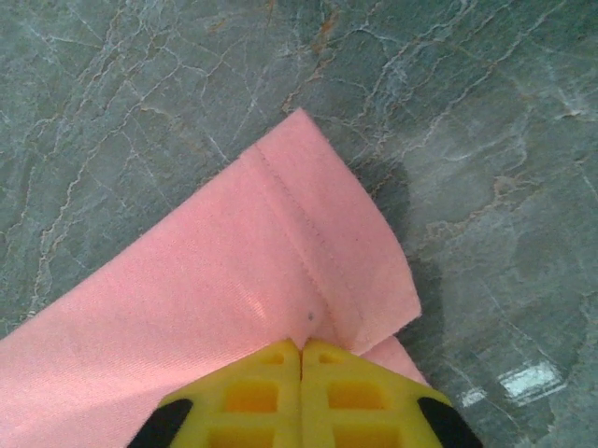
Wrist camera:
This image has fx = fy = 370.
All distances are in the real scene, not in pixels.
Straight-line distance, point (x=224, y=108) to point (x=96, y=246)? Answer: 67 millimetres
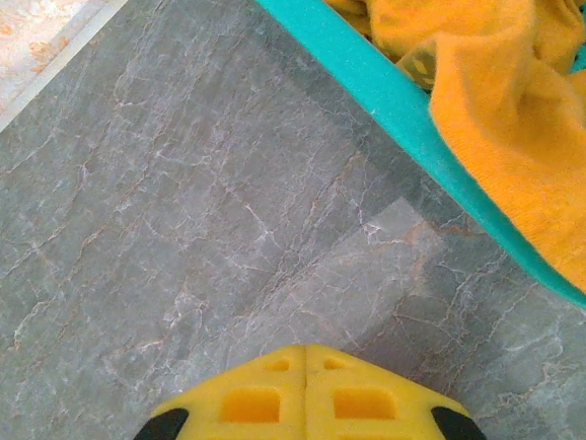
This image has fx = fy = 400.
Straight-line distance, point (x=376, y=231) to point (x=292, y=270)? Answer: 50 millimetres
